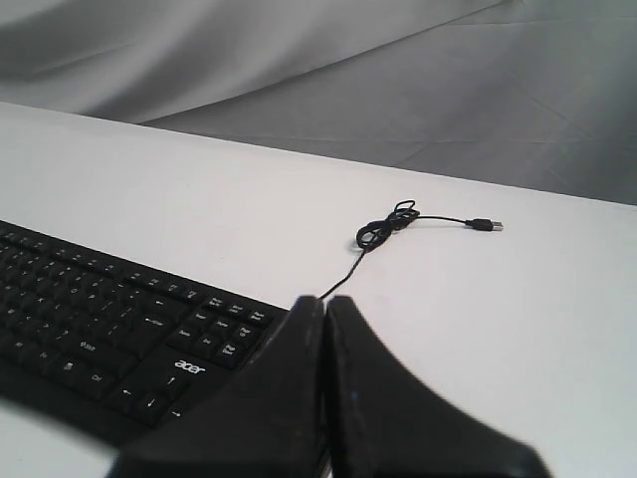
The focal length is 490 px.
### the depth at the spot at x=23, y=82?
1.147 m, roughly.

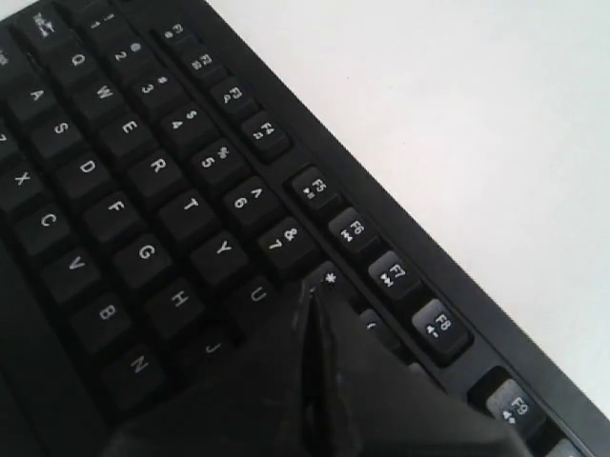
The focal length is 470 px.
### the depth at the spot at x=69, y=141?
0.161 m, roughly.

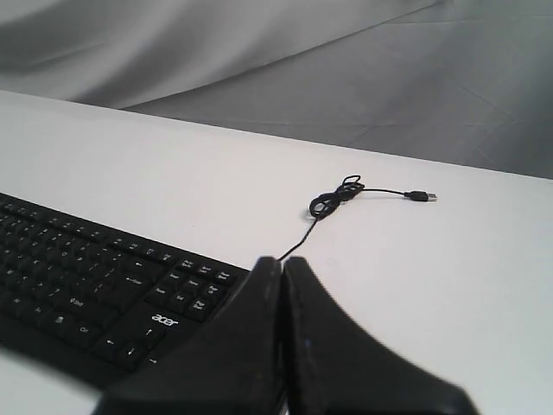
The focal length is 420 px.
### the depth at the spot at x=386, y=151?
0.916 m, roughly.

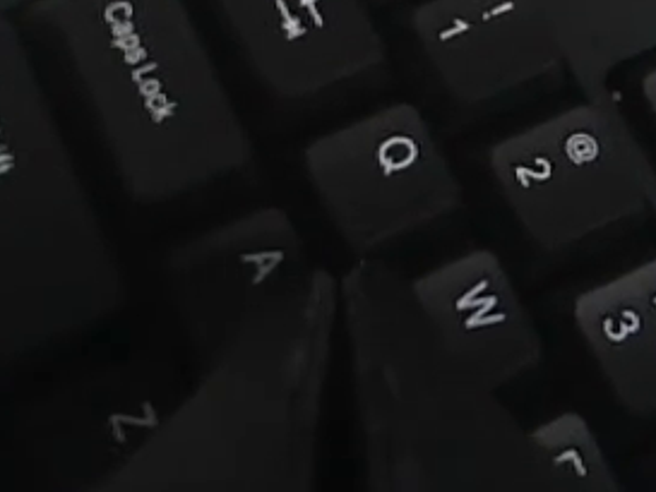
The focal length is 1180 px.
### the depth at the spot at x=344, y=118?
0.135 m, roughly.

